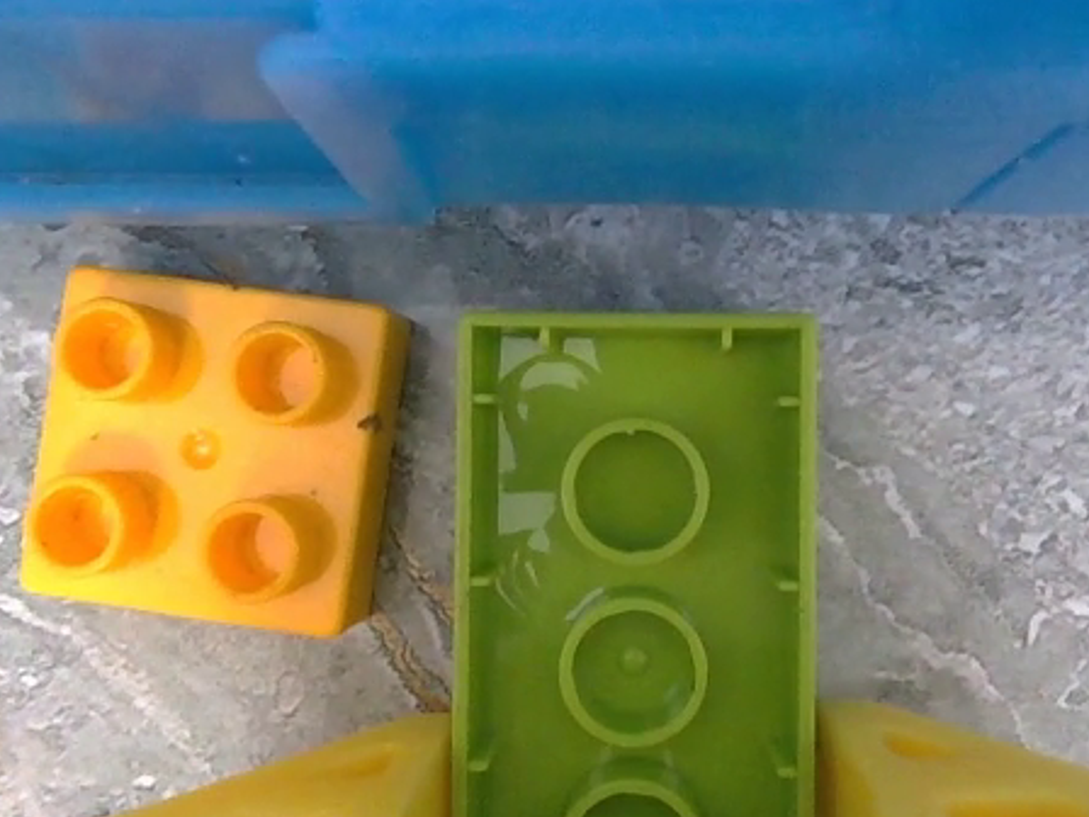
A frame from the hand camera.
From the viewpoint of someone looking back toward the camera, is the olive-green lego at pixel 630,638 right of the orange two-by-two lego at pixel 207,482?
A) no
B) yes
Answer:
A
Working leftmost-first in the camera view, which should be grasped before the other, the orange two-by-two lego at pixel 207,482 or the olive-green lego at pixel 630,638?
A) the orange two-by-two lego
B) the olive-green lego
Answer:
A
